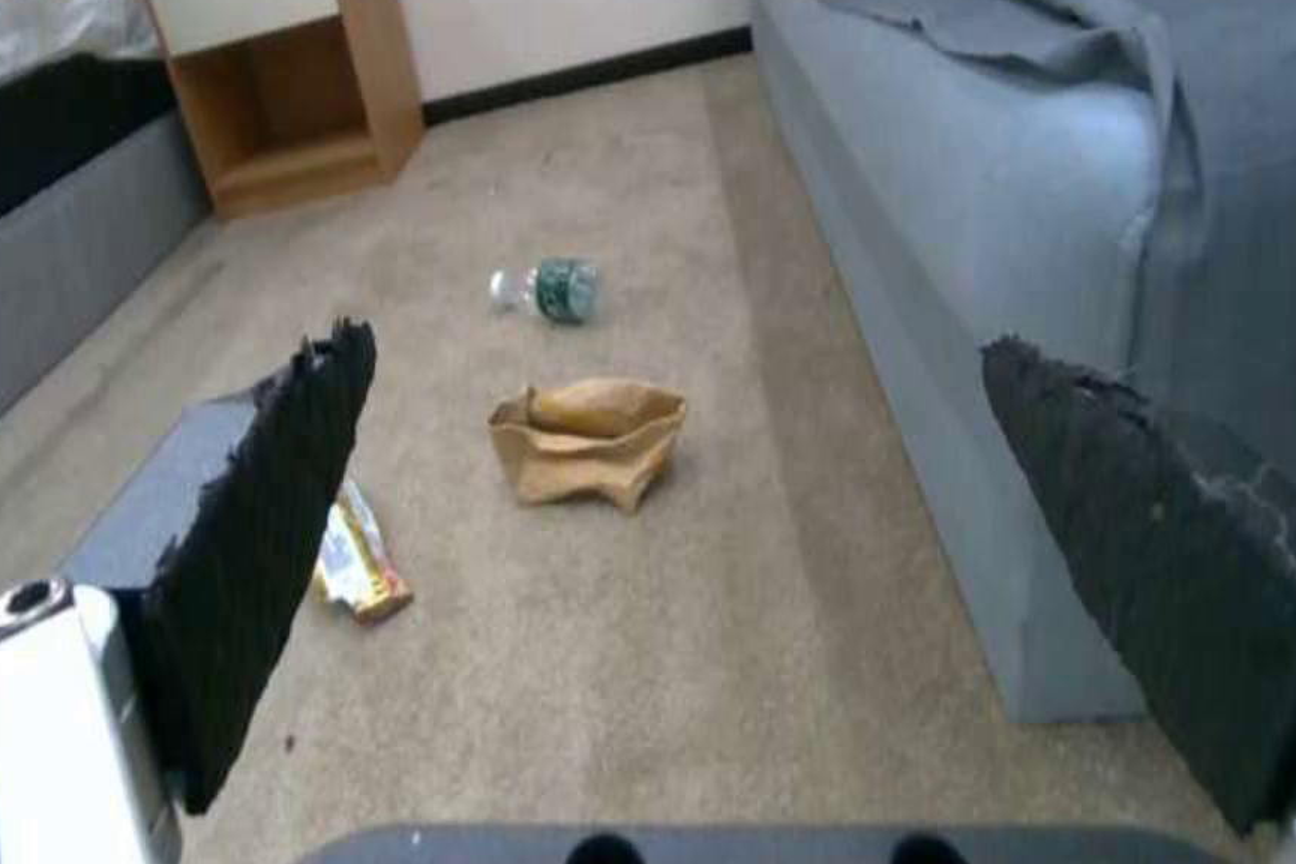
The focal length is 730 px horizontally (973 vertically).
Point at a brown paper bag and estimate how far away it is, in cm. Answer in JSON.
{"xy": [600, 435], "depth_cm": 70.6}
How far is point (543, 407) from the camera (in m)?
0.720
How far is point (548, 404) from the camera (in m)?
0.720
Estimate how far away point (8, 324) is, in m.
1.136
